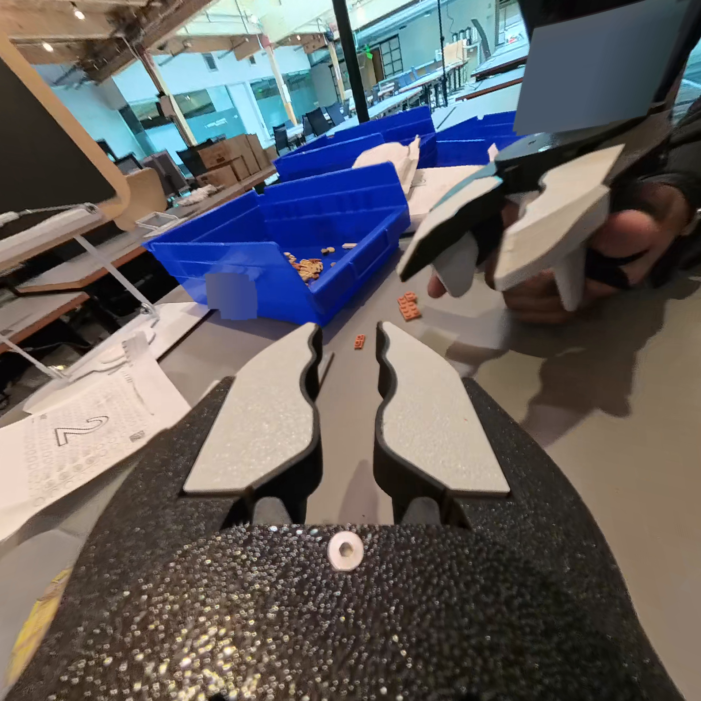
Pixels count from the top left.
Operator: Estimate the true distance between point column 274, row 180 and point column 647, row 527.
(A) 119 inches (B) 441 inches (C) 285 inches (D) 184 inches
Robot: A
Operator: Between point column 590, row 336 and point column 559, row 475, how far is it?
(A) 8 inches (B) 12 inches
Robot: A
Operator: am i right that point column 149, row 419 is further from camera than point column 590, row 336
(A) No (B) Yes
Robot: B
